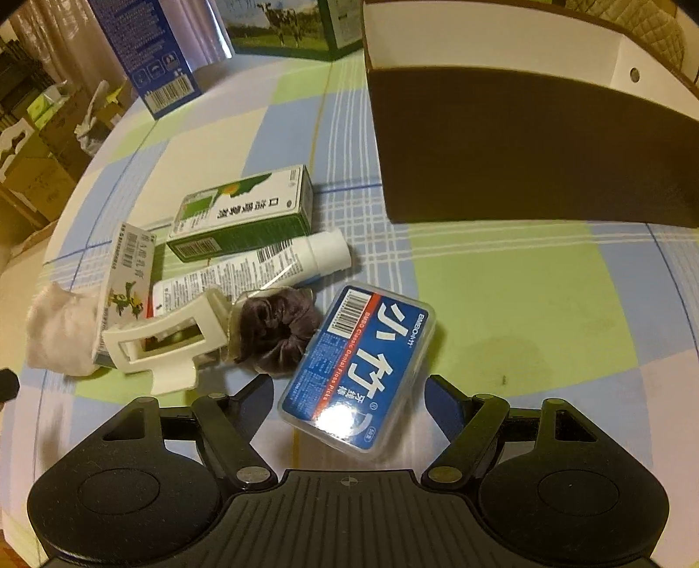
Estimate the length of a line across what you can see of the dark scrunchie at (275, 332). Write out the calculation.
Physical span ≈ 4.8 cm
Edge pixels: (273, 373), (285, 287)
Span in the image = √((285 - 273)² + (373 - 287)²) = 87 px
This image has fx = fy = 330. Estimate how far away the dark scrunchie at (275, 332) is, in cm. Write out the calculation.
Depth = focal length · physical span / span in the image = 330 · 4.8 / 87 = 18.2 cm
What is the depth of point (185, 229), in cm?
22.4
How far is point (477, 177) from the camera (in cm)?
17.8
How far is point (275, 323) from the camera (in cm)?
17.4
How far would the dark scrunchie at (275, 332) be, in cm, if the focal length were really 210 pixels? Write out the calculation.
Depth = focal length · physical span / span in the image = 210 · 4.8 / 87 = 11.6 cm
